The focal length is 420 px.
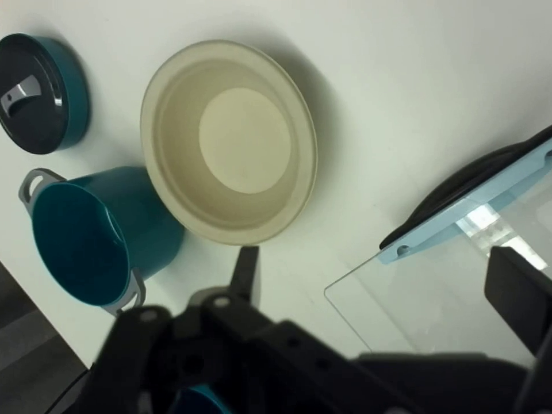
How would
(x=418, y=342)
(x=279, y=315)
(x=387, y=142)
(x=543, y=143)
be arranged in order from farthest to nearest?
(x=279, y=315)
(x=418, y=342)
(x=387, y=142)
(x=543, y=143)

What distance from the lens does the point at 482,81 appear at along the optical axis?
10.40 inches

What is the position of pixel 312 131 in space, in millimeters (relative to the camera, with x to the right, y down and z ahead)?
(25, -51, 286)

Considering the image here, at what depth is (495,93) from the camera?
26.3 centimetres

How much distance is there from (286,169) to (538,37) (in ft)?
0.617

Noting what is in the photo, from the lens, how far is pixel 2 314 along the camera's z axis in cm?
74.8

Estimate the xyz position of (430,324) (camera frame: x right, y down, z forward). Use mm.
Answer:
(122, 93, 330)

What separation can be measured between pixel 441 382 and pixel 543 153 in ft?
0.596

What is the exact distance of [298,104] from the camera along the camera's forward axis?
283 millimetres

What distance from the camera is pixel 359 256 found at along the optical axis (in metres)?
0.338

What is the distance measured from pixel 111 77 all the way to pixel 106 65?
11mm

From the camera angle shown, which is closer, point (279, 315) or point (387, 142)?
point (387, 142)

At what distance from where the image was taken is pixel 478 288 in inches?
11.99

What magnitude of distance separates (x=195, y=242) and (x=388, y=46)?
24.7cm

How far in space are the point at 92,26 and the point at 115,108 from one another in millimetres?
74

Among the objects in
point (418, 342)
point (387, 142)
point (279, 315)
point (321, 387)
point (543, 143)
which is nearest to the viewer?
point (321, 387)

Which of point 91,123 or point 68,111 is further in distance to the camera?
point 91,123

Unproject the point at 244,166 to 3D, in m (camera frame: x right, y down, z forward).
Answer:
(-0.026, -0.035, 0.359)

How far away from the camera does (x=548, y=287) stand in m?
0.123

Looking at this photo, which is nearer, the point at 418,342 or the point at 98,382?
the point at 98,382

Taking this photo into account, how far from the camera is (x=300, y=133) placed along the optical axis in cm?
29.0

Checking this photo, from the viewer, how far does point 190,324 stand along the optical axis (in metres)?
0.115

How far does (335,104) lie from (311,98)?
0.062ft
